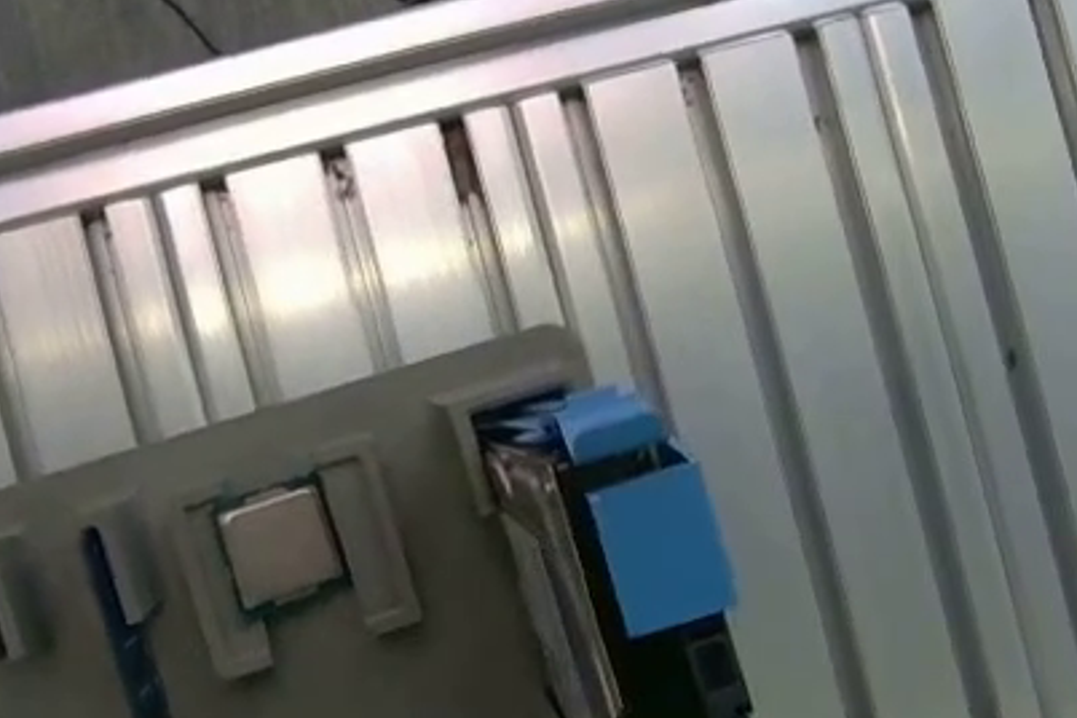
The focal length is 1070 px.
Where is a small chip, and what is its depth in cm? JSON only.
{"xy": [277, 550], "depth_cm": 32.1}
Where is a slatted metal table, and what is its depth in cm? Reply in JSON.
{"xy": [888, 204], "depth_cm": 34.7}
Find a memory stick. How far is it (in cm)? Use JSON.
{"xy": [143, 689], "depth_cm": 31.5}
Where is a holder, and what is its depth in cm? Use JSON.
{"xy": [432, 424], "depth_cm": 33.2}
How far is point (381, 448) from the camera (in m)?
0.331
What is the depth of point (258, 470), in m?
0.330
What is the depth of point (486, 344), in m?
0.337
